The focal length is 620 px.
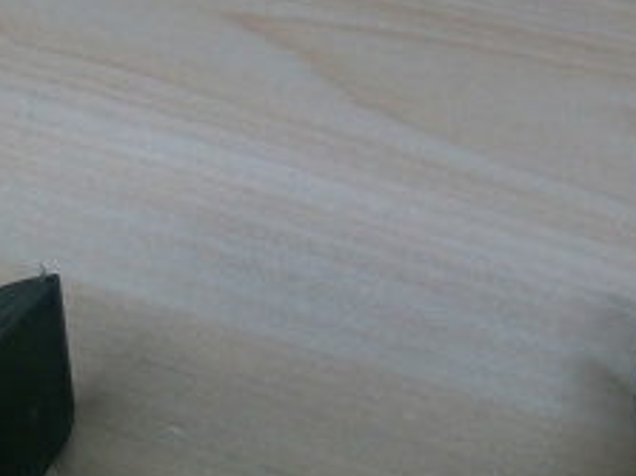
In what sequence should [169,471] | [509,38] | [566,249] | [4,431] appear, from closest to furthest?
[4,431]
[169,471]
[566,249]
[509,38]

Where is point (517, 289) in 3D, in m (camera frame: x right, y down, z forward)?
(0.035, 0.009, 0.109)

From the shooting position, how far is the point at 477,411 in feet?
0.322

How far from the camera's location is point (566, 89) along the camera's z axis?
0.132 m

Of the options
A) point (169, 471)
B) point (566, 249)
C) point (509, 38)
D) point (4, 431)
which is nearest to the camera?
point (4, 431)

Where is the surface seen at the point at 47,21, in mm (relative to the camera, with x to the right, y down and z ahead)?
(-61, -49, 139)

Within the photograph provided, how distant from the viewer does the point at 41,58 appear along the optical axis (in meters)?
0.133

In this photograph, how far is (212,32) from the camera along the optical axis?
0.138 m

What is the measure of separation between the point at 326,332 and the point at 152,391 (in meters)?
0.030

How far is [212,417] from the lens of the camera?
97 millimetres

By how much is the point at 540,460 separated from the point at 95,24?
126 millimetres

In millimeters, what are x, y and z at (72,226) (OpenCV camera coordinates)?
(-45, -2, 113)

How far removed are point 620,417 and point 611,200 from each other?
41mm

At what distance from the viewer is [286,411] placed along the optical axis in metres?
0.097

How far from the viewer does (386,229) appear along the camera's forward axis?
11.4cm

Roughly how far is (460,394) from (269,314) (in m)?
0.034

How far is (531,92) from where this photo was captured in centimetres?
13.1

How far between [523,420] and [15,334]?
75 millimetres

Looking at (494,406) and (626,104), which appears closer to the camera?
(494,406)

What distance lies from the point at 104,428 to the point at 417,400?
0.050m

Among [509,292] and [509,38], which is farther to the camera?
[509,38]

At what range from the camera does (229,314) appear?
105 millimetres

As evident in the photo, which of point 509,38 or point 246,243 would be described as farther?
point 509,38
